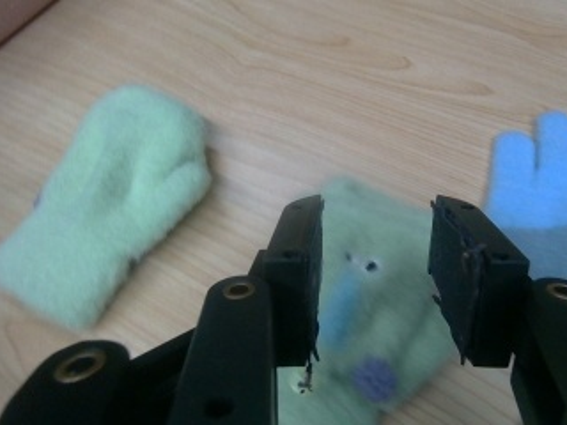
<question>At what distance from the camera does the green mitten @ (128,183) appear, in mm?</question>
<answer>Maybe 178 millimetres.</answer>
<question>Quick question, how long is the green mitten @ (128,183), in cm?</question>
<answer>10.9 centimetres, roughly.</answer>
